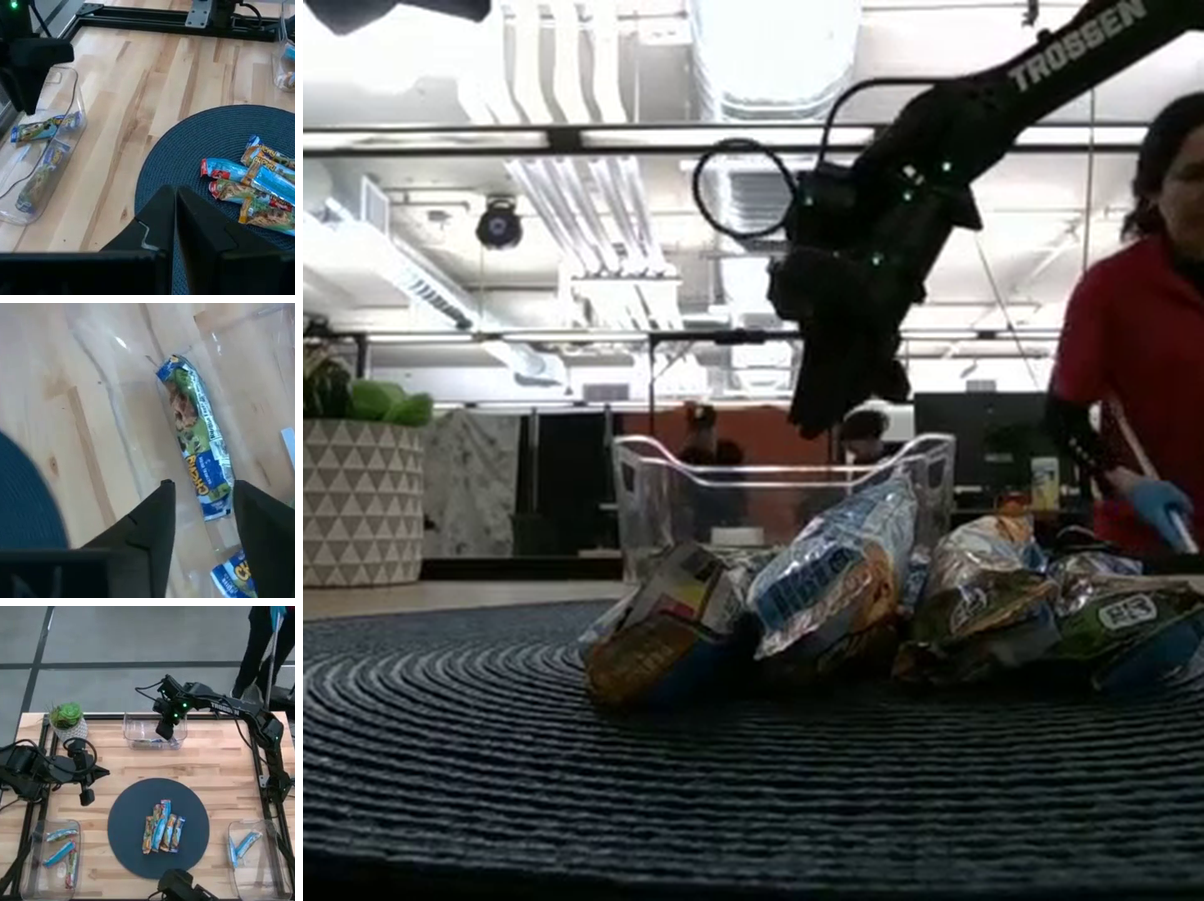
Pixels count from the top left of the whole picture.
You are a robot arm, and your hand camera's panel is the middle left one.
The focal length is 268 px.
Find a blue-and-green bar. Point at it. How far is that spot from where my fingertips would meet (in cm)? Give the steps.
Where the fingertips would meet: at (210, 494), depth ≈ 10.9 cm
Blue-and-green bar: at (194, 455), depth ≈ 20.3 cm
Ahead = object depth - fingertip depth = 20.3 - 10.9 = 9.4 cm
Right of the fingertips ≈ -0.3 cm
Down from the fingertips ≈ -1.4 cm
Straight-line distance = √(ahead² + right² + down²) = √(9.4² + (-0.3)² + (-1.4)²) = 9.5 cm
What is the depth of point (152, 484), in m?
0.23
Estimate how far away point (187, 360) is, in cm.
23.8
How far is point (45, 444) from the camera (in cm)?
26.8
